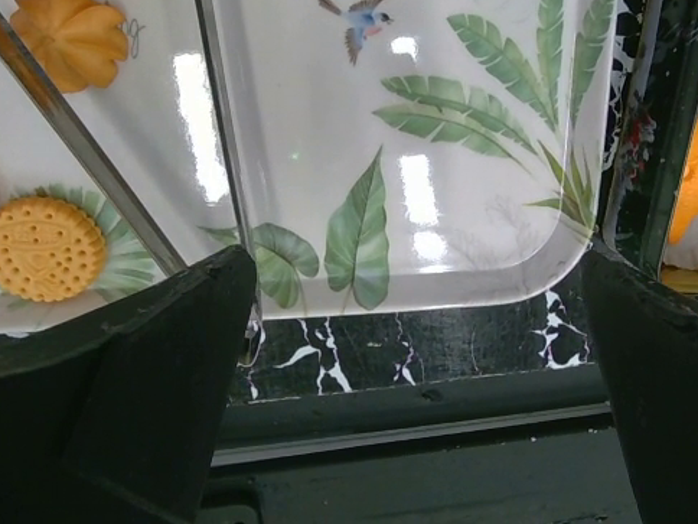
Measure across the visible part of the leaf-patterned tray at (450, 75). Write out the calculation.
Real size ~ 16.6 cm
Opposite edges: (225, 75), (607, 75)
Apparent size = 607 - 225 = 382 px
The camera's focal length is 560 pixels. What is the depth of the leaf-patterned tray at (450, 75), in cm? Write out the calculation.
Distance from the camera = focal length * real size / apparent size = 560 * 16.6 / 382 = 24.3 cm
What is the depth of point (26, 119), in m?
0.229
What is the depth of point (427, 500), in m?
0.318
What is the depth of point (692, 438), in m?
0.089
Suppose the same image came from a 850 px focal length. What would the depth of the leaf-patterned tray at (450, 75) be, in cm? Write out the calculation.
Distance from the camera = focal length * real size / apparent size = 850 * 16.6 / 382 = 36.9 cm
